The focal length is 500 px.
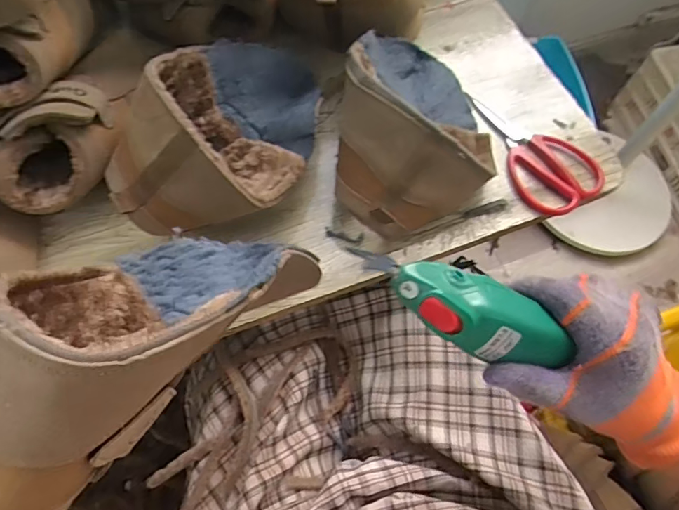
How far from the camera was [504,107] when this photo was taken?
633mm

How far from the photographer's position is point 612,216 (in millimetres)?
1256

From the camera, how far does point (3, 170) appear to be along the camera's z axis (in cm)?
44.9

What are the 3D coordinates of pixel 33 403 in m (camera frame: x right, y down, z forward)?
(-0.127, 0.061, 0.206)

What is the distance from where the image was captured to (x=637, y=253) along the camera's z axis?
1117 millimetres

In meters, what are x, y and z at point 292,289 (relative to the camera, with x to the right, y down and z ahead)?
(-0.035, 0.026, 0.377)

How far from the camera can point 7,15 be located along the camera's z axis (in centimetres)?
42.1

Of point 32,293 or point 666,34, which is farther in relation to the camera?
point 666,34

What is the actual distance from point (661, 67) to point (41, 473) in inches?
57.00

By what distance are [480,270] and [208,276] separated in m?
0.836

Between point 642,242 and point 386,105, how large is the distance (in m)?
1.028

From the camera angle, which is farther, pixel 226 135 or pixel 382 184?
pixel 226 135

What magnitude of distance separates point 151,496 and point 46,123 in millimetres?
544

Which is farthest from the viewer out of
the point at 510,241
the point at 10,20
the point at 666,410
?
the point at 510,241

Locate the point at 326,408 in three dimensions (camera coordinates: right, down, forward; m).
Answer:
(-0.014, 0.161, 0.524)

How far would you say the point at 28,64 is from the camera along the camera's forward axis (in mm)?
442

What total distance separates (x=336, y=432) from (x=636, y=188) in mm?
1036

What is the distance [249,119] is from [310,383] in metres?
0.292

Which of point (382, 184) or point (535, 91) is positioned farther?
point (535, 91)

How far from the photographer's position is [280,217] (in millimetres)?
534

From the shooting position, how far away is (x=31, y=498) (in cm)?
22.0

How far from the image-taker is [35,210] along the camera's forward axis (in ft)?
1.501

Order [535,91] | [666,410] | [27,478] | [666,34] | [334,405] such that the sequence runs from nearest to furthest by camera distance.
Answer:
[27,478] → [666,410] → [334,405] → [535,91] → [666,34]
